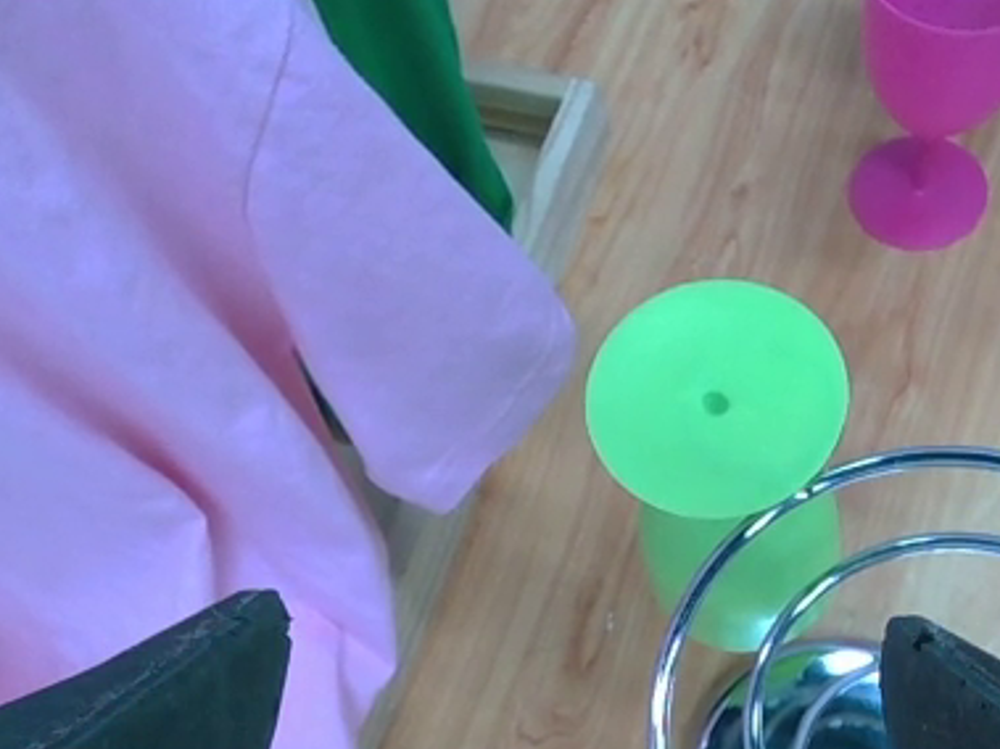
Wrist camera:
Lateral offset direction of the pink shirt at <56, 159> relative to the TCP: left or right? Going by the photo, left.
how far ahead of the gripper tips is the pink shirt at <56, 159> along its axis About 5in.
